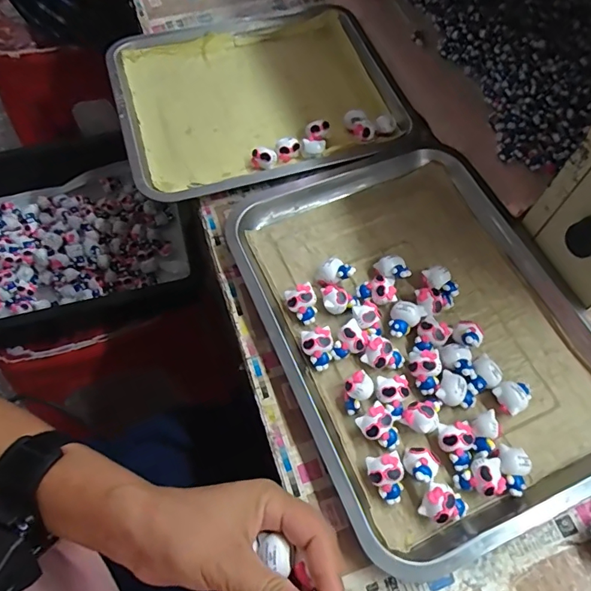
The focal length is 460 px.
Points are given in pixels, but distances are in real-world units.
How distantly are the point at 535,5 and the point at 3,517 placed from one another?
0.738 meters

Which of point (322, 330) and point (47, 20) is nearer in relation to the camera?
point (322, 330)

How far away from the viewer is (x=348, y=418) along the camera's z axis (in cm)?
36.5

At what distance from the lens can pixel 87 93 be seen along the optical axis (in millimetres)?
1062

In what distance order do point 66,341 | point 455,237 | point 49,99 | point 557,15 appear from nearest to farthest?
point 455,237, point 557,15, point 66,341, point 49,99

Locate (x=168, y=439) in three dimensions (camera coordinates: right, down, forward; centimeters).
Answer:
(-13.3, 15.2, 48.2)

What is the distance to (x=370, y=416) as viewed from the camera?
13.65 inches

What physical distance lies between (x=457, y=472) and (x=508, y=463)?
3.7 centimetres

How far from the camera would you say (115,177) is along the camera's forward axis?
0.778 m

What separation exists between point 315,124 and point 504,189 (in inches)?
8.16

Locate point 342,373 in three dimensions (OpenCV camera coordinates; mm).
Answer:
(40, 65, 380)

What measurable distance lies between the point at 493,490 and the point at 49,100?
1.159 meters

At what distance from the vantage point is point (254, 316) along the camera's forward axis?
16.07 inches

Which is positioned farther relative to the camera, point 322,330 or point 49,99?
point 49,99

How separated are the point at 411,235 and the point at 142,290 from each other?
34.7cm

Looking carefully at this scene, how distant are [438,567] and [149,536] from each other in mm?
190

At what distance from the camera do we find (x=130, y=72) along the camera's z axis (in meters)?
0.559

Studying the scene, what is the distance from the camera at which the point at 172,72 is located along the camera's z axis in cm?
56.9

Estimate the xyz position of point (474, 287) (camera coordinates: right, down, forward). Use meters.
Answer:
(0.165, -0.007, 0.422)

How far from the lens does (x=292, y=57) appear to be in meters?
0.570

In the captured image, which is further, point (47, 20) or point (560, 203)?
point (47, 20)

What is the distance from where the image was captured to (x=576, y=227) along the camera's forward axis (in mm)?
359

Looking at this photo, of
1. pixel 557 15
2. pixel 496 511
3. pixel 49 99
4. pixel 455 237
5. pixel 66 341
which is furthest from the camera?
pixel 49 99
